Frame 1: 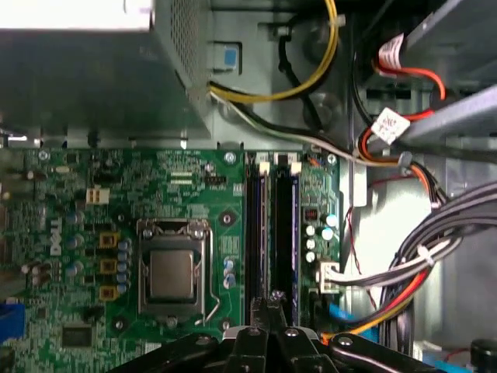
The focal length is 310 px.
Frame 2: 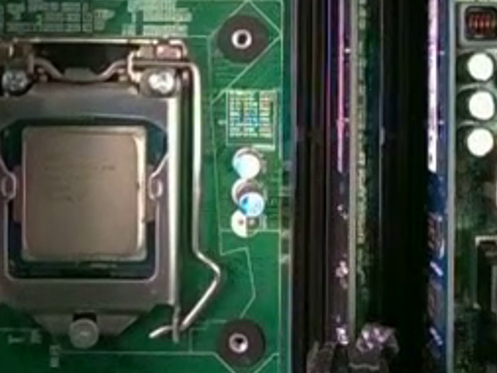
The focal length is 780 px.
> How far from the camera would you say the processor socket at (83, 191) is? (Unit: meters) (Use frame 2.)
0.187 metres.
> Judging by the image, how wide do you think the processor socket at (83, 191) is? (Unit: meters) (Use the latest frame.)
0.030 metres.
